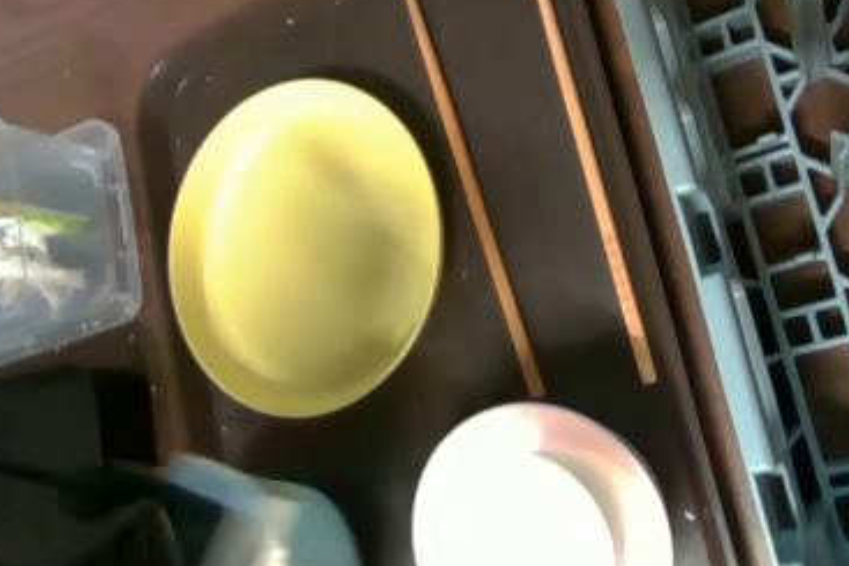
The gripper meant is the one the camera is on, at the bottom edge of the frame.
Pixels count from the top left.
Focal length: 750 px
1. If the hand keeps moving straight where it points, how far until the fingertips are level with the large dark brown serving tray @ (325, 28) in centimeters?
38.1 cm
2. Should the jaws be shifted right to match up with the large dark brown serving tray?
nope
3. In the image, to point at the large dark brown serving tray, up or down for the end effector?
up
